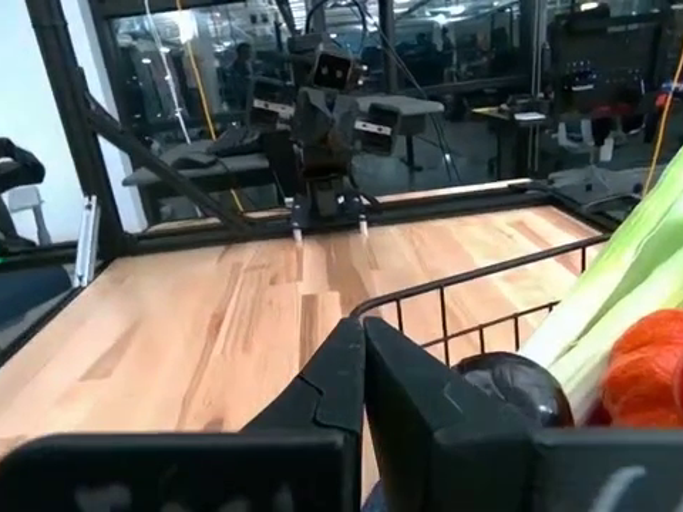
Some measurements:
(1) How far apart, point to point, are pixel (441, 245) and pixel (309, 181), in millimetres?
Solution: 235 mm
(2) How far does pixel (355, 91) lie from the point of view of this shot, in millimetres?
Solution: 593 mm
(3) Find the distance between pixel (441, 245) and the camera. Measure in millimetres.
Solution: 649 mm
